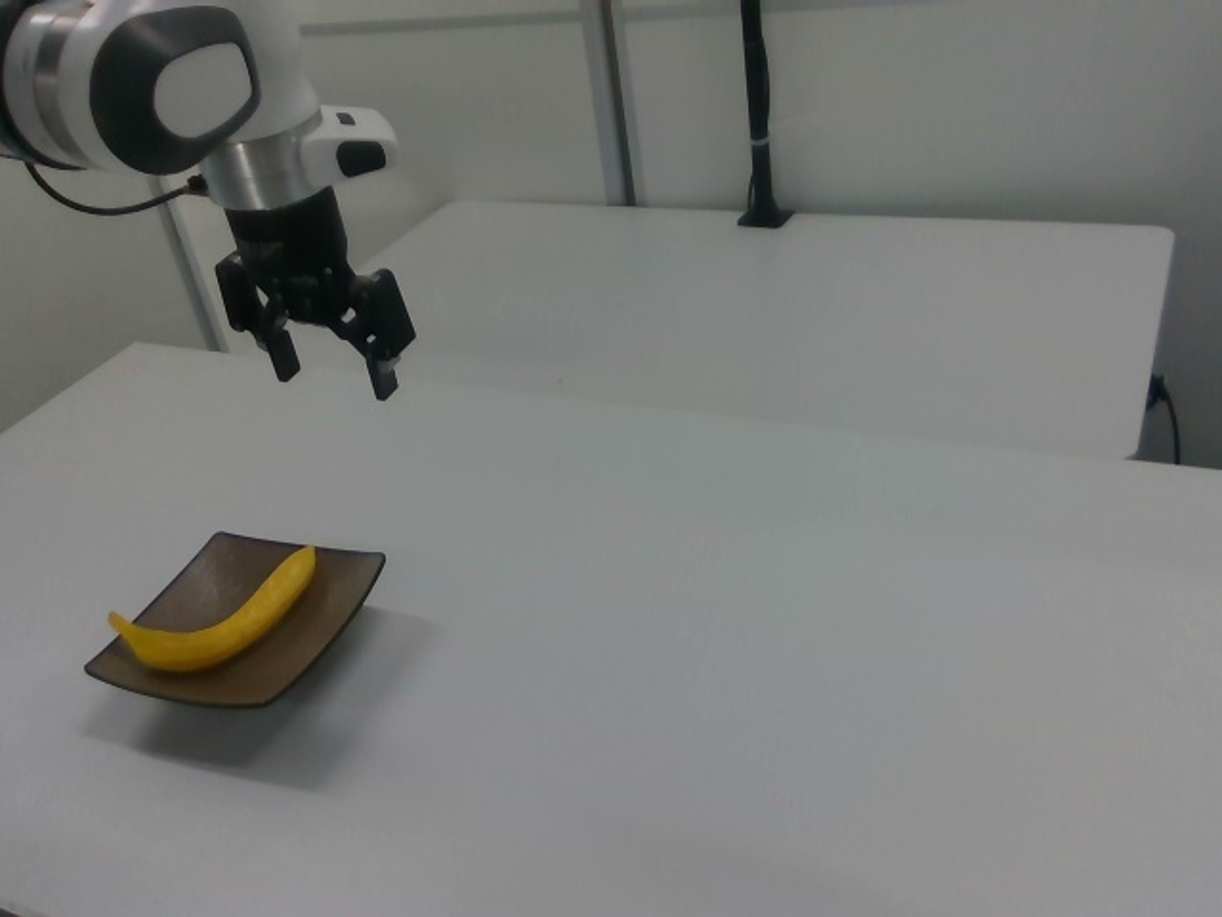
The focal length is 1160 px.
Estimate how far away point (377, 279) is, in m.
0.815
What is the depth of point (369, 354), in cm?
84.8
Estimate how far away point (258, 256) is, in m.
0.794
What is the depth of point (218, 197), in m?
0.767
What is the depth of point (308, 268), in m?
0.802
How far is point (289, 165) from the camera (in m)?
0.753
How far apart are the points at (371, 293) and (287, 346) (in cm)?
13.4
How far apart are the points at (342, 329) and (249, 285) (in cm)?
9.1
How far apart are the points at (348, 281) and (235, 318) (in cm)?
11.9
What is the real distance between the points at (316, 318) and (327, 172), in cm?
12.0
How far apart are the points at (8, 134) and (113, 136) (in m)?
0.087
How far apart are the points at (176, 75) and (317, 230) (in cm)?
16.5
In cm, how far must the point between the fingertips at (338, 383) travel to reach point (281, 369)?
4.7
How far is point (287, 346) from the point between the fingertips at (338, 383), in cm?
5.0
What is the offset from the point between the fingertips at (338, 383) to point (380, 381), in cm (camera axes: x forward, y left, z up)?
-3.4, -4.0, -0.1
